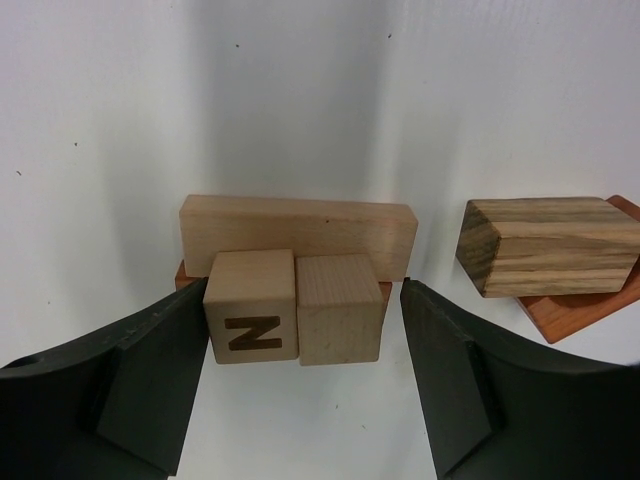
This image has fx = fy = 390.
Question: Along the direction of approach, how far does the long tan bar seen at 298,226 lie ahead of the tips?
Answer: Close to 0.6 inches.

Question: What's the approach-axis offset to the striped wood block seen at 550,245 from the fingertips?
Answer: The striped wood block seen at 550,245 is 0.3 inches ahead.

Question: how far left-right is the long tan bar seen at 298,226 relative to the hand
Answer: 0.1 inches left, roughly.

Question: How far should you strafe to line up with the plain tan cube seen at 340,308?
Answer: 0.5 inches right or so.

Question: gripper to the striped wood block seen at 550,245: go left or go right?
Answer: Looks like right.

Question: Estimate depth: the plain tan cube seen at 340,308.
Answer: It's about 5.1 inches away.

